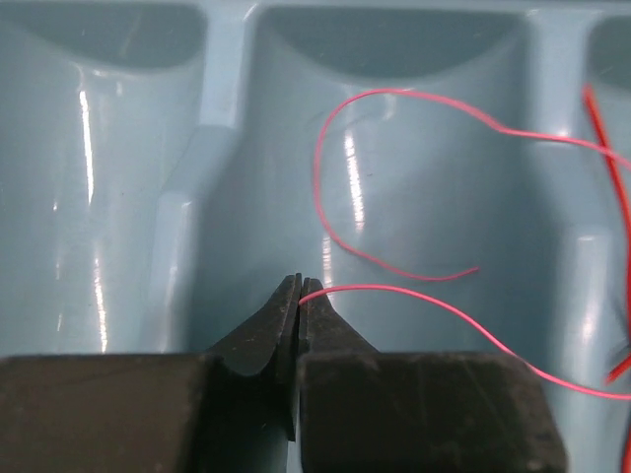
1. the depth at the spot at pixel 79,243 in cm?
18.6 centimeters
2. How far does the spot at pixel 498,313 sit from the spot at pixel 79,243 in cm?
18.9 centimeters
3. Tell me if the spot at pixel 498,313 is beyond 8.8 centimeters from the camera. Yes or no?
yes
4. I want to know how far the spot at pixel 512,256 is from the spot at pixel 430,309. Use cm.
4.7 centimeters
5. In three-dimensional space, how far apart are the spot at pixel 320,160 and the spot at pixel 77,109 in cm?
12.3 centimeters
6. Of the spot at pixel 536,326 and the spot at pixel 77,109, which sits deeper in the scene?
the spot at pixel 77,109
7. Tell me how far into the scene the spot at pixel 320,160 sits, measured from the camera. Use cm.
17.6 centimeters
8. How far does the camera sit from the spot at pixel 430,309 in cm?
16.8 centimeters
